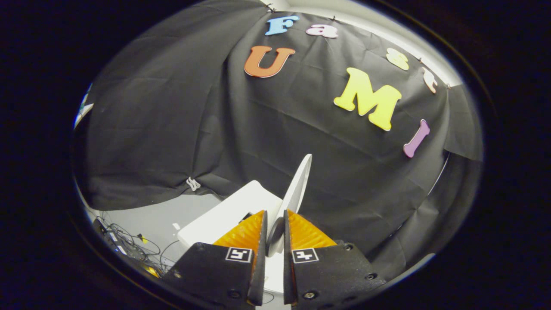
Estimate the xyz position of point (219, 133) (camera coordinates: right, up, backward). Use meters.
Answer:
(-0.526, 0.238, -1.129)

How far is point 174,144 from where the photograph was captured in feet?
2.789

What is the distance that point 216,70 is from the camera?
0.784 m

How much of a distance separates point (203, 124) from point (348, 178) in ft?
4.050

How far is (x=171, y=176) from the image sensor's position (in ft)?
3.065

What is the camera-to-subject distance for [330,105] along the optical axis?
30.14 inches

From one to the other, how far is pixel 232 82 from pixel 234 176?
0.936 m

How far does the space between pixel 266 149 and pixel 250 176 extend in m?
0.314

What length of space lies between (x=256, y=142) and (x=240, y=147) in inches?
5.83

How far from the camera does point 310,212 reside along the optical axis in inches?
40.28

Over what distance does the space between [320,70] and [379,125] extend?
55.3 centimetres

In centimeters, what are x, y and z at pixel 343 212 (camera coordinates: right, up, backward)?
(50.1, -49.3, -91.5)

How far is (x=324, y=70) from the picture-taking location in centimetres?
70.3

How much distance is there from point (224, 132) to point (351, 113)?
0.990 metres

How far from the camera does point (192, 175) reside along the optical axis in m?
1.121

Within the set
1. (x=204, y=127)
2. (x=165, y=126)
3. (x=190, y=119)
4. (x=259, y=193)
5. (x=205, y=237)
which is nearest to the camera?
(x=205, y=237)

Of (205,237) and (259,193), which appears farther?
(259,193)

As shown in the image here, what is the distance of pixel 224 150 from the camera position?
1180mm

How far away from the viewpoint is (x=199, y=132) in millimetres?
1032

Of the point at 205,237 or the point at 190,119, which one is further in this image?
the point at 190,119

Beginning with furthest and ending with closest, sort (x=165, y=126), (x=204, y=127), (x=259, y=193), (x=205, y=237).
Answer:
(x=204, y=127)
(x=165, y=126)
(x=259, y=193)
(x=205, y=237)

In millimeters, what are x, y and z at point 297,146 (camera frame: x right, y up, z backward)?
(120, 85, -928)
